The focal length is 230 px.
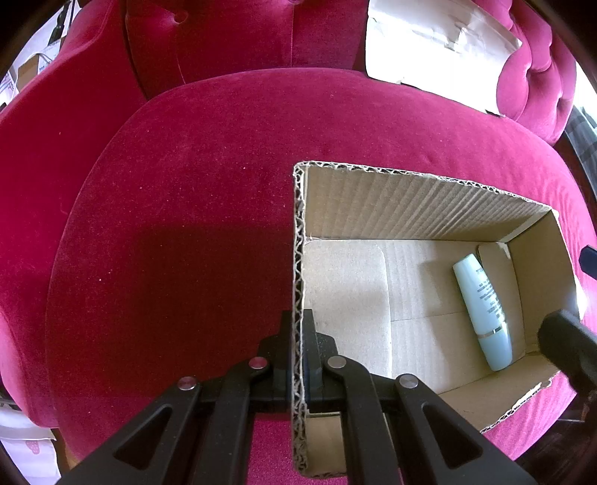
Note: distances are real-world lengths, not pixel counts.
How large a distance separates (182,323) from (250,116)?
0.767 ft

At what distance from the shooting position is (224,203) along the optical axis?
185 mm

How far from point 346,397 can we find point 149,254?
0.606 ft

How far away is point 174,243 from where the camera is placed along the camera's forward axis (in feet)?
0.565

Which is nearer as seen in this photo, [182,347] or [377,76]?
[182,347]

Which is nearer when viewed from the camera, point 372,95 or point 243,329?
point 243,329

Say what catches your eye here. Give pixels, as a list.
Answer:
- paper (440, 40)

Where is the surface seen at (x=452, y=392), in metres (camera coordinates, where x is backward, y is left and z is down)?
(-0.122, -0.124, 0.109)

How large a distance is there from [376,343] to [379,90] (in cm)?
33.3

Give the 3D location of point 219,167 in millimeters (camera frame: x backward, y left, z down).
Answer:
(-202, 73, -84)

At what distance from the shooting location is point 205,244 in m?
0.171

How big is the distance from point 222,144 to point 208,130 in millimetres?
40

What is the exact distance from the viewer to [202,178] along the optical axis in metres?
0.197

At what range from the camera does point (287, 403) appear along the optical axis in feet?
0.221

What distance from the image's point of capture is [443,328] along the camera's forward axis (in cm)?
14.0

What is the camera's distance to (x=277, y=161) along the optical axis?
202mm

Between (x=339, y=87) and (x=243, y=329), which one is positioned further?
(x=339, y=87)

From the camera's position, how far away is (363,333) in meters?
0.143
